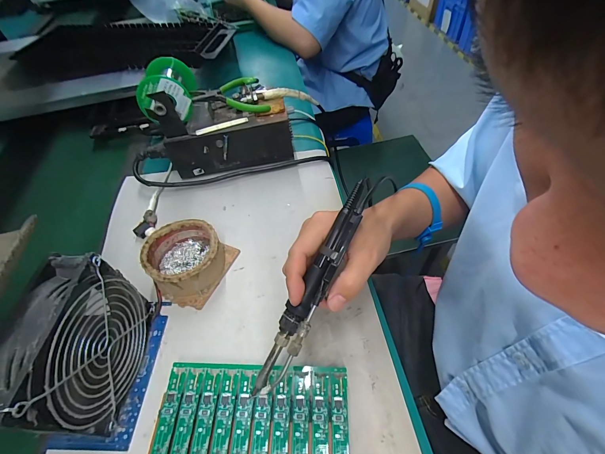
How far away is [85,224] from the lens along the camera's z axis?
0.498 metres

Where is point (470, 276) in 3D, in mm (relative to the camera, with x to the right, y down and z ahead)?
(202, 59, 360)

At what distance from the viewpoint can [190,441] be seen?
0.254 m

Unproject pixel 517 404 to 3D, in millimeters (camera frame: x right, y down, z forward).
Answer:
(205, 169, 286)

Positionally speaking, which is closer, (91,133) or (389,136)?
(91,133)

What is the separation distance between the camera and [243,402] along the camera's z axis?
269 mm

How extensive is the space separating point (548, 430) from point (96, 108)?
29.99 inches

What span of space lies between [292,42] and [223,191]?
1.553 feet

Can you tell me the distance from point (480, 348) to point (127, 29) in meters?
0.847

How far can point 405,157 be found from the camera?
89.1cm

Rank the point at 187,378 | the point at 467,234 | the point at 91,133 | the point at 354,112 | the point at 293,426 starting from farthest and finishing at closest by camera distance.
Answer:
the point at 354,112 → the point at 91,133 → the point at 467,234 → the point at 187,378 → the point at 293,426

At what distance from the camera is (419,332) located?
0.505 metres

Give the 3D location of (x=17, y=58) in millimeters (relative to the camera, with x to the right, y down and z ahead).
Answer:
(-572, -338, 603)

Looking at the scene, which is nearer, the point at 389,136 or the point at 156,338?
the point at 156,338

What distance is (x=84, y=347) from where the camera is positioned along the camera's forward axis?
235 millimetres

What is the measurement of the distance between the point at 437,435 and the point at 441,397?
10.6cm

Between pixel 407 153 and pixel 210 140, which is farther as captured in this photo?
pixel 407 153

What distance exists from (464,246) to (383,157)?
568mm

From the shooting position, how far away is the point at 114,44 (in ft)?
1.934

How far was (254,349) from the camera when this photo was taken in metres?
0.308

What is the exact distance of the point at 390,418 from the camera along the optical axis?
0.873 ft

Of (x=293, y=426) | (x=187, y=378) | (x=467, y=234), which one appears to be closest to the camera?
(x=293, y=426)

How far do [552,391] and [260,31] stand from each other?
89.7 cm
